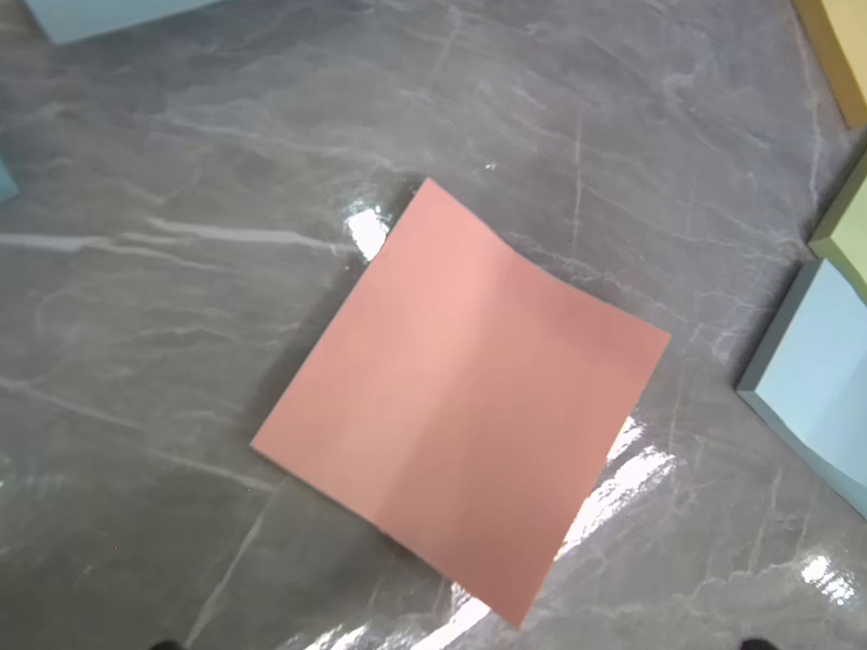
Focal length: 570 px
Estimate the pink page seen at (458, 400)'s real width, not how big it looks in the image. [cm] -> Approximately 7.5 cm
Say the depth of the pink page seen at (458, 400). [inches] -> Approximately 5.8 in
